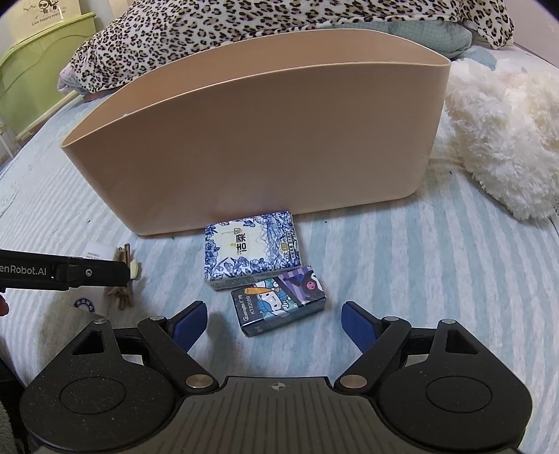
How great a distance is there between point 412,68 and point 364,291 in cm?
13.6

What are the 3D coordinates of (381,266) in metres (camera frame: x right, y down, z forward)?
(0.069, 0.015, 0.166)

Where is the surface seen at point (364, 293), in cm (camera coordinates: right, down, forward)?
(5.4, 3.0, 15.7)

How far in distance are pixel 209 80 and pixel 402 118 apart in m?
0.239

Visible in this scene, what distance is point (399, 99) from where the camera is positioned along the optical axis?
0.115 metres

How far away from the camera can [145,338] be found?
0.246 ft

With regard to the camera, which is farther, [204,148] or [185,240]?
[185,240]

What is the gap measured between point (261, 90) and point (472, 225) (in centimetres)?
18.5

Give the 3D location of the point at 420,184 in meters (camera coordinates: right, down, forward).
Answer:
(0.124, -0.053, 0.201)

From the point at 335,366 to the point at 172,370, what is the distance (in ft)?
0.335

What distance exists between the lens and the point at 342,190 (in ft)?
0.568

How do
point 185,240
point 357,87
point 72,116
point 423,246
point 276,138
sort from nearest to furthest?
point 357,87, point 276,138, point 423,246, point 185,240, point 72,116

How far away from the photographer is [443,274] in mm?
153

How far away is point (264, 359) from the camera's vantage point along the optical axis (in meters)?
0.143

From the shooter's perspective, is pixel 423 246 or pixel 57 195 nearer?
pixel 423 246

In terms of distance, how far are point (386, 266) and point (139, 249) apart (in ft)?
0.656

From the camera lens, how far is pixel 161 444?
35 mm

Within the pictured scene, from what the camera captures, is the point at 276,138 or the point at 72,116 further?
the point at 72,116

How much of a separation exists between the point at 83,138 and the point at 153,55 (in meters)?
0.701

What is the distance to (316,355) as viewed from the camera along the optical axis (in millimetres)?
140

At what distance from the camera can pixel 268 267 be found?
0.520ft

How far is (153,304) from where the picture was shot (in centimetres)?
17.4

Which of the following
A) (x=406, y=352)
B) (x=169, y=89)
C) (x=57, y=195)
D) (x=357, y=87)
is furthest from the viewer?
(x=57, y=195)
